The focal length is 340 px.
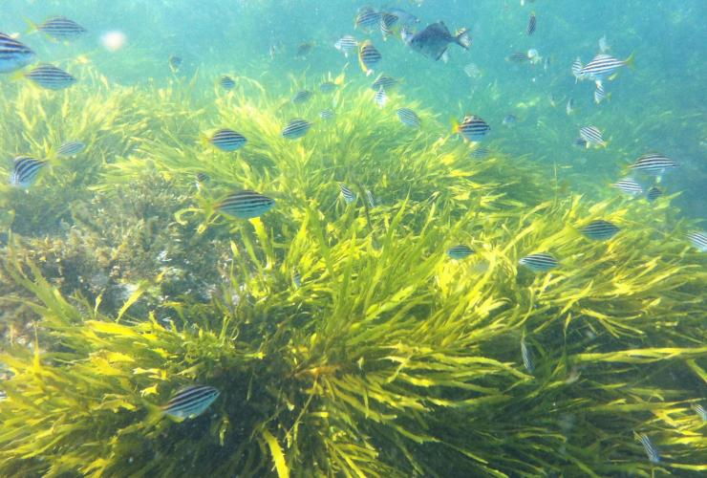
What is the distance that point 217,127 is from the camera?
7.01 metres

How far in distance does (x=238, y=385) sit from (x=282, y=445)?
529 millimetres

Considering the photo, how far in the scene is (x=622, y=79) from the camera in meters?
17.4

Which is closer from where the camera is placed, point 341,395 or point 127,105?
point 341,395

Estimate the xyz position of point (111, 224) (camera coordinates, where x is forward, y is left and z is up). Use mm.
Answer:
(4270, 3001, 184)

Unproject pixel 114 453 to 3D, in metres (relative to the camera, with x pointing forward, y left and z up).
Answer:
(2.02, 1.40, -1.25)

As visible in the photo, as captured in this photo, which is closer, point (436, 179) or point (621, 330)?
point (621, 330)

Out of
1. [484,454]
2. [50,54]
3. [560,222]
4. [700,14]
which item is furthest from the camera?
[700,14]

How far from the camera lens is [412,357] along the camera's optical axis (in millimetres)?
2275

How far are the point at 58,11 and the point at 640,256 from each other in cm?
2423

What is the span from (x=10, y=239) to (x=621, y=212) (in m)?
7.28

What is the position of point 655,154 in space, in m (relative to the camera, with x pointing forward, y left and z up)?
(5.34, -4.69, 1.31)

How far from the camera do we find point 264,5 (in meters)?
16.7

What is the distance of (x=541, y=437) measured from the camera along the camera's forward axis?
2.40 m

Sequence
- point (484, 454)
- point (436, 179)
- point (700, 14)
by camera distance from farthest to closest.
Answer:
1. point (700, 14)
2. point (436, 179)
3. point (484, 454)

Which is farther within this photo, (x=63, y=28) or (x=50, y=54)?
(x=50, y=54)

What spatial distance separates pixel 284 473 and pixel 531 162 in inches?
312

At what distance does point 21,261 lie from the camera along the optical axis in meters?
3.54

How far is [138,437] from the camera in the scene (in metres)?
2.15

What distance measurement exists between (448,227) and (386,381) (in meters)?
2.22

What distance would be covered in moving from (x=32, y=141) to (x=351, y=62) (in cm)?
1541

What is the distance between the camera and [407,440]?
2260 mm

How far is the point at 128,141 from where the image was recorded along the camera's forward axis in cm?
674
